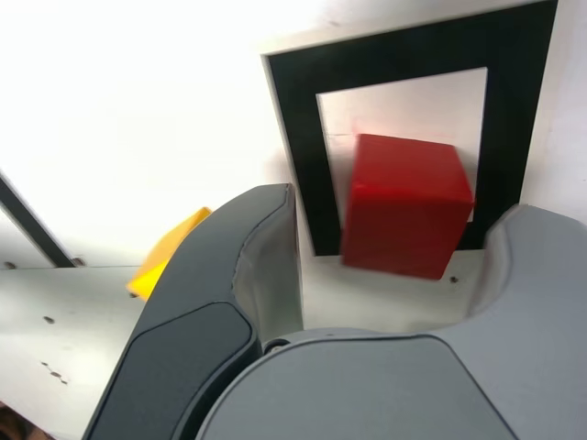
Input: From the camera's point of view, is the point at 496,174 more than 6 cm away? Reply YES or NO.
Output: YES
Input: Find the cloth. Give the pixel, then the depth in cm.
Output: The camera can't see the cloth from here.
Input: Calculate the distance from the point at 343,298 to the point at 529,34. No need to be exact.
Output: Approx. 15 cm
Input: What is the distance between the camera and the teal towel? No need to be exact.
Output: I don't see the teal towel anywhere in the frame.
